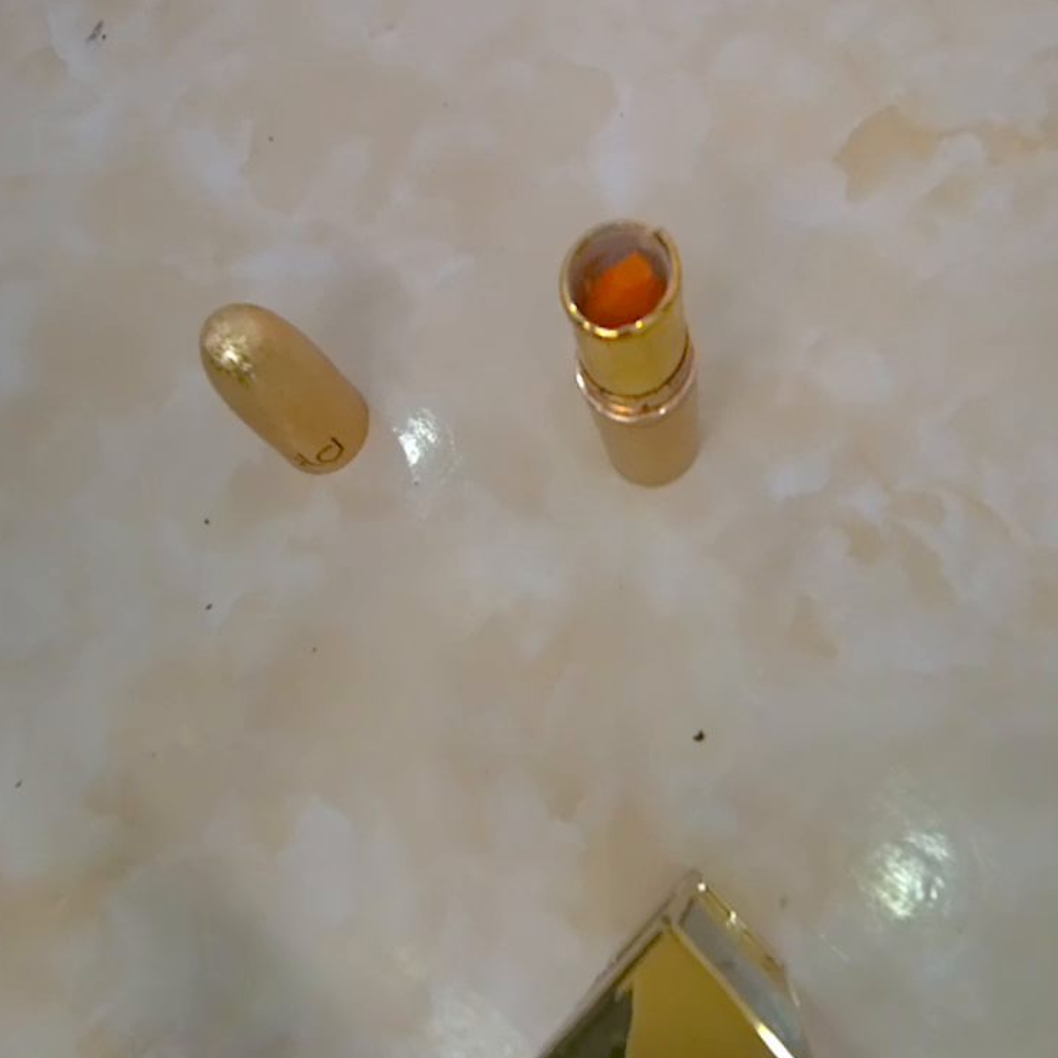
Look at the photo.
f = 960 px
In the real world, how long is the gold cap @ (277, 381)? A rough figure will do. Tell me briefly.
End to end, the gold cap @ (277, 381) spans about 4 centimeters.
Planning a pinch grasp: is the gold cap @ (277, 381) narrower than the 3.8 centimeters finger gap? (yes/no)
yes
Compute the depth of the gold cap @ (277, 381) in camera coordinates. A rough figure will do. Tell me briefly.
The gold cap @ (277, 381) appears at a camera distance of 16 centimeters.
